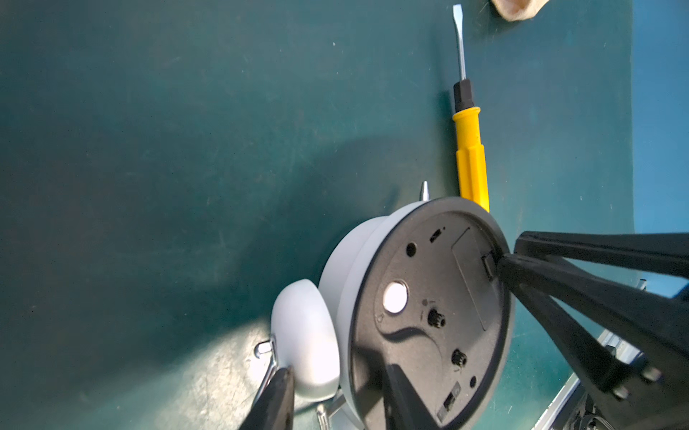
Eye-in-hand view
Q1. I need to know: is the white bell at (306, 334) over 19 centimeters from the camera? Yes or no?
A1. No

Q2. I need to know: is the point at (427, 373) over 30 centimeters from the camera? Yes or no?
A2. No

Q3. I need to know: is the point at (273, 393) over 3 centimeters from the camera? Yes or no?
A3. Yes

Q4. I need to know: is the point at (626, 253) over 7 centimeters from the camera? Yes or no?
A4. Yes

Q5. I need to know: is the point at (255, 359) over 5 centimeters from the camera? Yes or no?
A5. Yes

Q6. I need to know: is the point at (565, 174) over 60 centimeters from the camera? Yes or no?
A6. No

